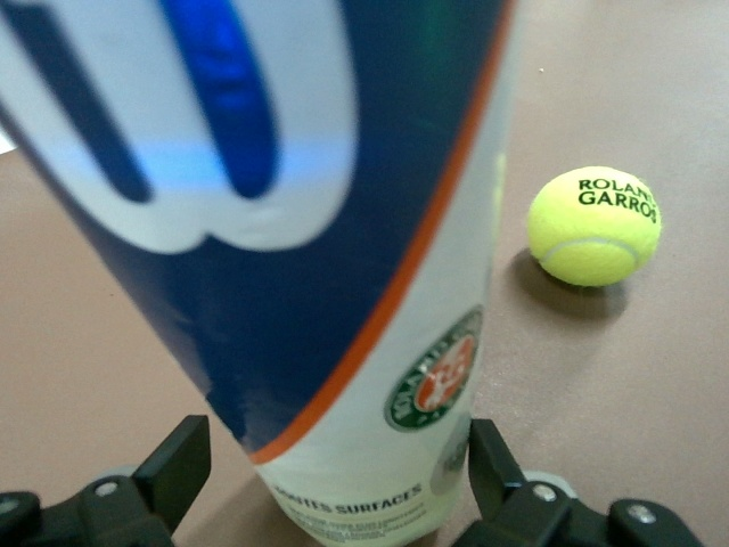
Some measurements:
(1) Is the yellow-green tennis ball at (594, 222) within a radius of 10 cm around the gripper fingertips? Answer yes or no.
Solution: no
